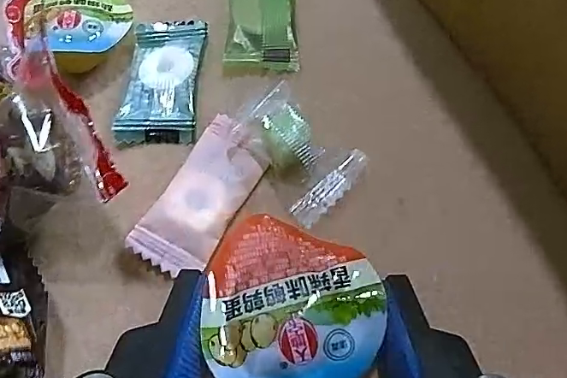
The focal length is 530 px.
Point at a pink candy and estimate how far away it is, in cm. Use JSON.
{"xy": [199, 204], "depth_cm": 13.8}
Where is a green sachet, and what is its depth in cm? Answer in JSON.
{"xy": [259, 25], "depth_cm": 17.2}
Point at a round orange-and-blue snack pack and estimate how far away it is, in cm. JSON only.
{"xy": [293, 333], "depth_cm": 10.5}
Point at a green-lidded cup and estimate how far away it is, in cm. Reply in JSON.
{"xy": [79, 25], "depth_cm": 15.9}
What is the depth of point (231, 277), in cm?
11.3
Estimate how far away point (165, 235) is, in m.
0.133
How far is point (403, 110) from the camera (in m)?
0.155
